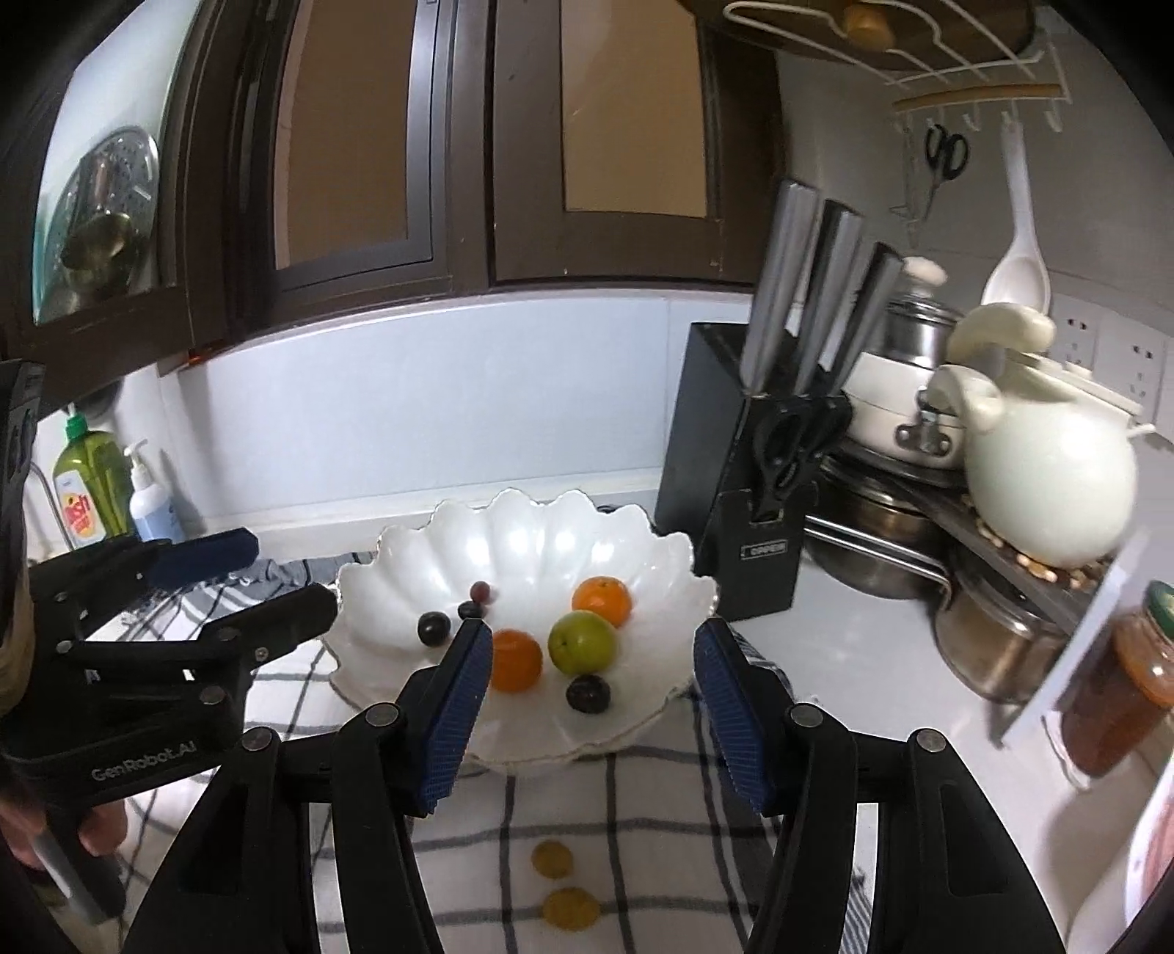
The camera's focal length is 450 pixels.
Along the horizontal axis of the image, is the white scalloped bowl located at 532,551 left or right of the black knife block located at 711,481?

left

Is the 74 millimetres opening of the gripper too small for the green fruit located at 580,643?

no

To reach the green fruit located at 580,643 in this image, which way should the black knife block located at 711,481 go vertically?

down

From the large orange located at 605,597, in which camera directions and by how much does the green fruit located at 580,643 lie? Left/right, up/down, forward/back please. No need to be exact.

left by 18 millimetres, down by 21 millimetres, back by 51 millimetres

